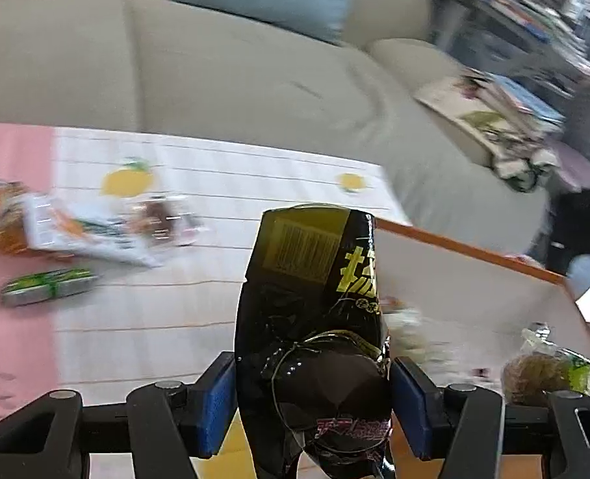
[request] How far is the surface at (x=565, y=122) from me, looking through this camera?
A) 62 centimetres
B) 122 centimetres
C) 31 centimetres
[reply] B
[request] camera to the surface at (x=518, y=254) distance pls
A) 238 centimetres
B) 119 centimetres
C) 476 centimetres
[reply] B
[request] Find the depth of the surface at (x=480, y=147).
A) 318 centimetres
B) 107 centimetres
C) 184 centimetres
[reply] B
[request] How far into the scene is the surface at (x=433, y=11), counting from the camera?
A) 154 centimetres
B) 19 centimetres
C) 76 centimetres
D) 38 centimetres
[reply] A
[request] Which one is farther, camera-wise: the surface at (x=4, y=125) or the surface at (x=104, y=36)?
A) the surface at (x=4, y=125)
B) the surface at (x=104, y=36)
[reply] B
